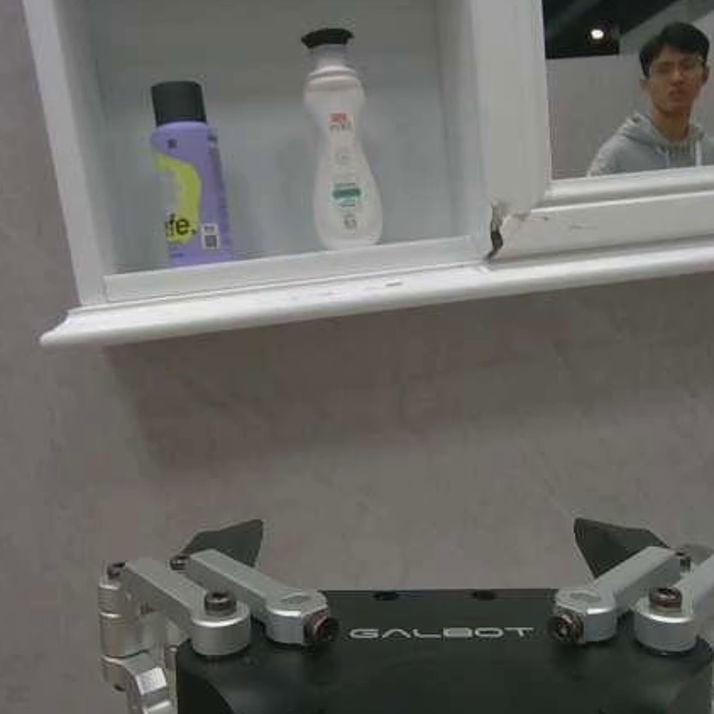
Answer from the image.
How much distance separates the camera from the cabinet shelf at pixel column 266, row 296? 444 mm
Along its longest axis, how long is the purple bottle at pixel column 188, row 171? 120 mm
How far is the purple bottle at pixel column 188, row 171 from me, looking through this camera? 445 mm
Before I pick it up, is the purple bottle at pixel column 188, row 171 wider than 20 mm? yes
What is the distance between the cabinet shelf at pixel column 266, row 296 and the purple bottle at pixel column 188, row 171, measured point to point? 99 mm
